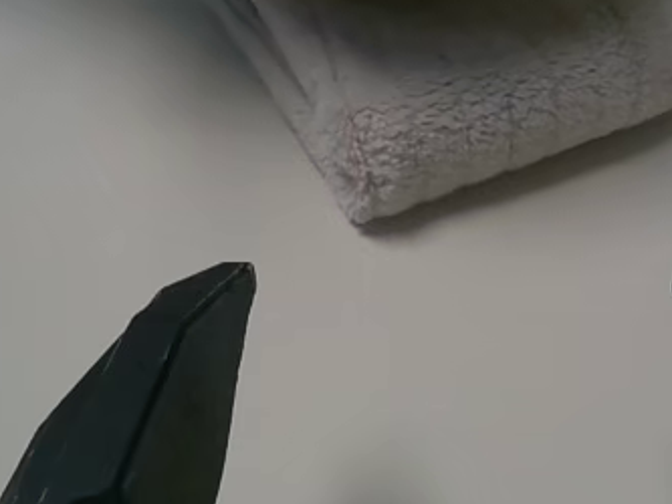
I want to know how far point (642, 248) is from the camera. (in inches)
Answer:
approximately 7.9 in
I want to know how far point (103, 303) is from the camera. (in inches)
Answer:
approximately 7.7 in
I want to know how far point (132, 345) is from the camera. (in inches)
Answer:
approximately 3.7 in
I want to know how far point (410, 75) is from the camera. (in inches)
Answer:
approximately 8.4 in
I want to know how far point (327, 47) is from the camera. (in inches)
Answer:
approximately 8.8 in
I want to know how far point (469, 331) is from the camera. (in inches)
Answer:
approximately 7.3 in
